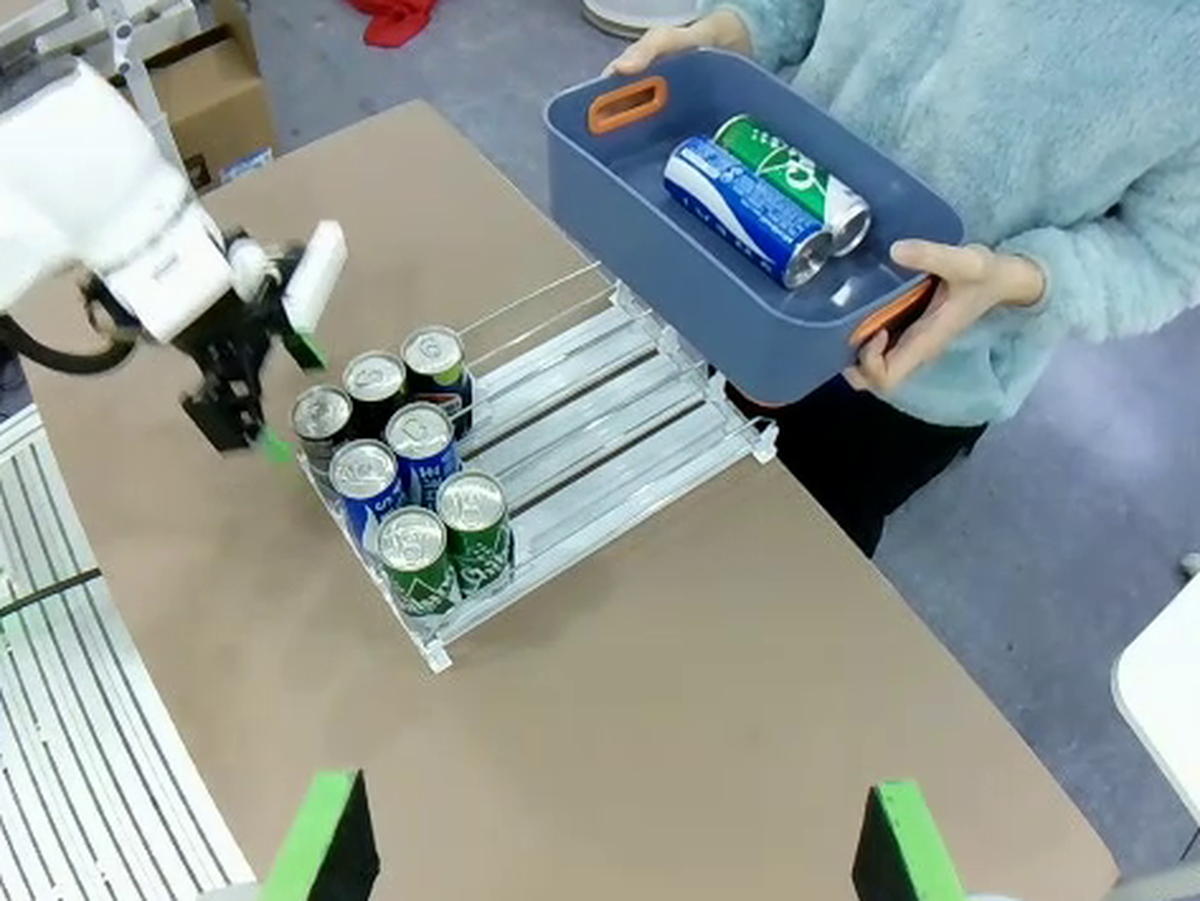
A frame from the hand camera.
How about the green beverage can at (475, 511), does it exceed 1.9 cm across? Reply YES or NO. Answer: YES.
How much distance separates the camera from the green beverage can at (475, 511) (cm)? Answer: 66.3 cm.
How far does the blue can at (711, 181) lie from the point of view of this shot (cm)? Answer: 68.2 cm.
